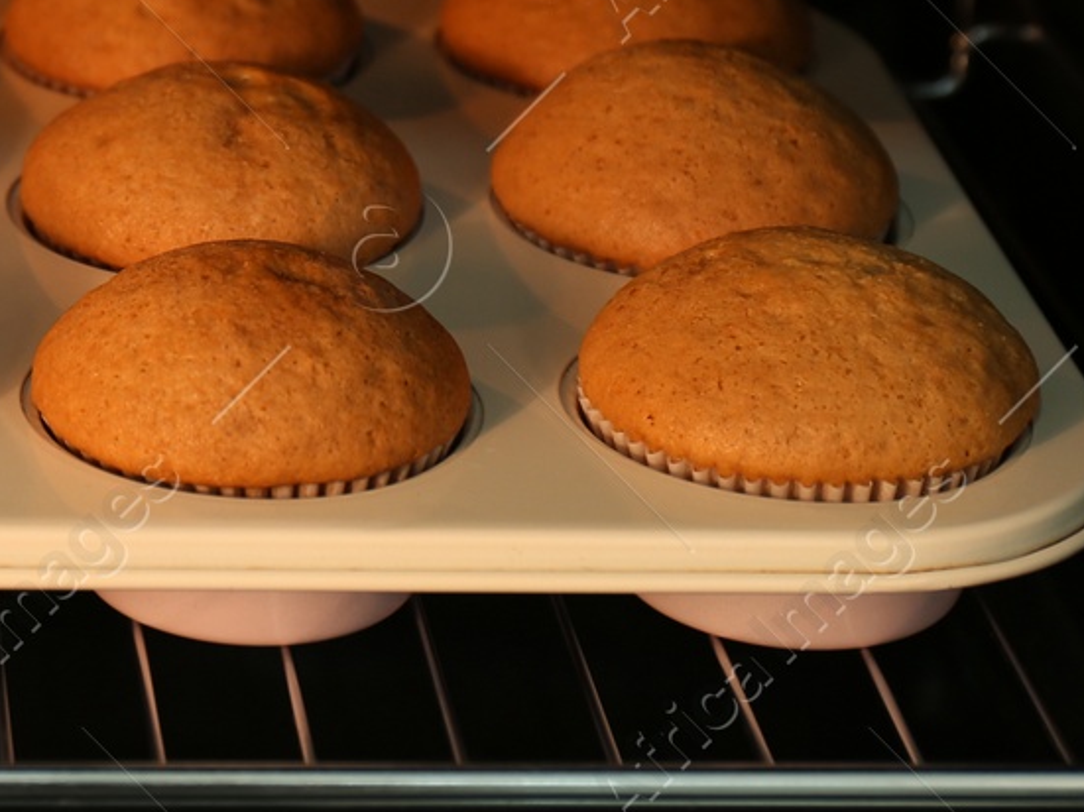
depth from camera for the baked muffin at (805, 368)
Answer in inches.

28.8 in

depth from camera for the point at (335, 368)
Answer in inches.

28.7 in

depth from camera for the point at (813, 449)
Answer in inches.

28.5 in

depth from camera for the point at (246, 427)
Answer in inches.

28.5 in

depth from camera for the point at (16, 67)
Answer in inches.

34.5 in

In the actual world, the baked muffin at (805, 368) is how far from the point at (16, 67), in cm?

19.9 cm

